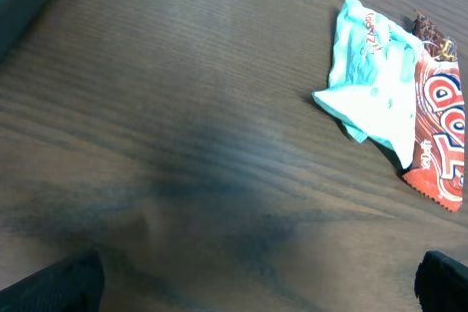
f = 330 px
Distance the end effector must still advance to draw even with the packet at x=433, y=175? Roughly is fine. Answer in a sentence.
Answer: The along-axis distance from the fingertips to the packet at x=433, y=175 works out to 13 centimeters.
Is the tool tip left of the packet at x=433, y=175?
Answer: yes
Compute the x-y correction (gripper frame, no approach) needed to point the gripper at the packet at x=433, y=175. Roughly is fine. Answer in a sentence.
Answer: The in-plane displacement from the gripper axis to the packet at x=433, y=175 amounts to 12 centimeters to the right and 4 centimeters down.
